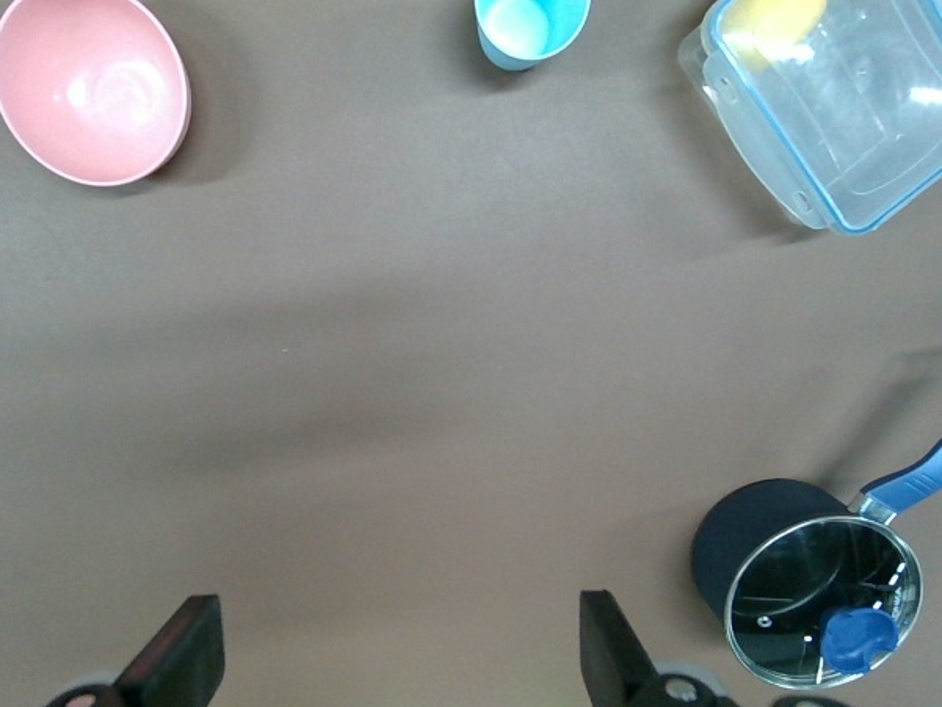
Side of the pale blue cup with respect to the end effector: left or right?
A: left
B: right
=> B: right
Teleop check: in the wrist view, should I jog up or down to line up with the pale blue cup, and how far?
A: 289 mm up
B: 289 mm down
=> A: 289 mm up
